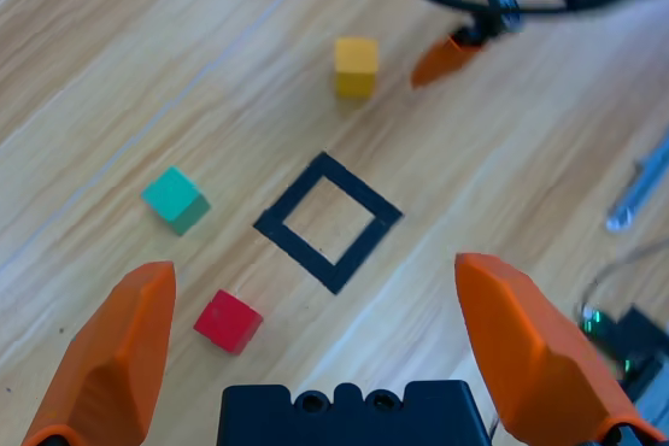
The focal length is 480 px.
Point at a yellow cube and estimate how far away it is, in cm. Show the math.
Position in the image: (356, 54)
Edge pixels: (335, 67), (377, 67)
Size in pixels = 377 − 335 = 42 px
True size ≈ 3.9 cm
Distance = focal length × true size ÷ size in pixels = 480 × 3.9 ÷ 42 = 44.6 cm
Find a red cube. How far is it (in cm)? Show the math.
Position in the image: (228, 322)
Edge pixels: (214, 343), (242, 302)
Size in pixels = √((242 − 214)² + (343 − 302)²) = 50 px
True size ≈ 3.9 cm
Distance = focal length × true size ÷ size in pixels = 480 × 3.9 ÷ 50 = 37.4 cm
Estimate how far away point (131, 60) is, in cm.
50.6
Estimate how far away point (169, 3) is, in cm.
52.3
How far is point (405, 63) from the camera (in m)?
0.490
